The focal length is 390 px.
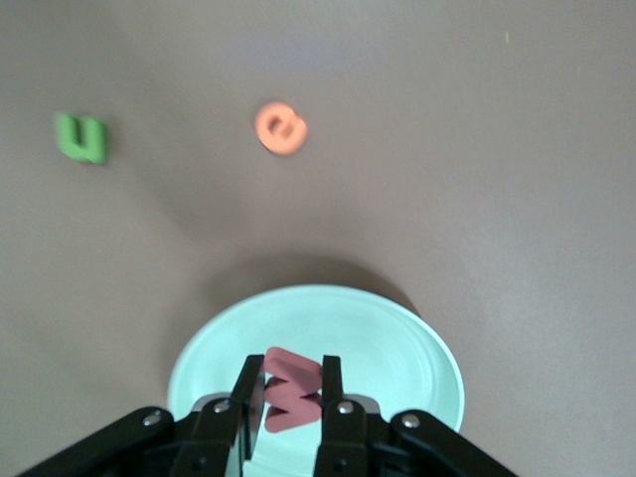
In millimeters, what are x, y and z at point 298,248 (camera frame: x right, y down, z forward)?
(-14, 6, 245)

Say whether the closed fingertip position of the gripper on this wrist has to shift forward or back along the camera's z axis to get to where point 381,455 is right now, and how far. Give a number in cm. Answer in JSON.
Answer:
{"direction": "back", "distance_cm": 5.8}

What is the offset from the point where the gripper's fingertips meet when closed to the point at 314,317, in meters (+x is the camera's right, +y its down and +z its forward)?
(0.007, -0.008, 0.093)

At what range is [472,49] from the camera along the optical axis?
0.682 ft

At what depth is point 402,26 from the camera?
0.203 meters

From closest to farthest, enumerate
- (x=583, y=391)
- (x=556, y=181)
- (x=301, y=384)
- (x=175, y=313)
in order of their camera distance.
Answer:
(x=301, y=384) → (x=556, y=181) → (x=175, y=313) → (x=583, y=391)

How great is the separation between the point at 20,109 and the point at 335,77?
0.585 feet

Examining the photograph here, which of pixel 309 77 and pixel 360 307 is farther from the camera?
pixel 360 307

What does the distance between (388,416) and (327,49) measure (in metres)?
0.254

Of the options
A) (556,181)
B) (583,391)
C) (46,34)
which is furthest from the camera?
(583,391)

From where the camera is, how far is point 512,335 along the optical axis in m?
0.271

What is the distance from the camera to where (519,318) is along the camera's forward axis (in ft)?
0.874

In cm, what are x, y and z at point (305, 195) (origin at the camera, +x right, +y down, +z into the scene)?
(-0.9, -2.7, 23.4)

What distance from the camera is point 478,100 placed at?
217 millimetres

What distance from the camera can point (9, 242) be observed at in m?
0.242

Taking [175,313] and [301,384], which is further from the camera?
[175,313]

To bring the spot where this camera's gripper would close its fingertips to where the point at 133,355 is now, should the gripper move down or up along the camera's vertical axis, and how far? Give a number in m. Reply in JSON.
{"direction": "down", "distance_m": 0.022}

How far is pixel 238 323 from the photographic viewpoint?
255 mm

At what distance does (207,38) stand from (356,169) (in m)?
0.108

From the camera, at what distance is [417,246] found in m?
0.247

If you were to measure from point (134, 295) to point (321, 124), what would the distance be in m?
0.165

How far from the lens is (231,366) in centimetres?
27.0

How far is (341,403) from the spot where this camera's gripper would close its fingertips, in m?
0.049

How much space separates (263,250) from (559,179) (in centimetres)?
18.8

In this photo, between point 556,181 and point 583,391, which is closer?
point 556,181

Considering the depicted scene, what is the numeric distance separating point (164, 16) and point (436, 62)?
14.7 centimetres

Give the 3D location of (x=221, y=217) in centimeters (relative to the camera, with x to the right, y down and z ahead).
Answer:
(-6.1, -1.4, 23.8)
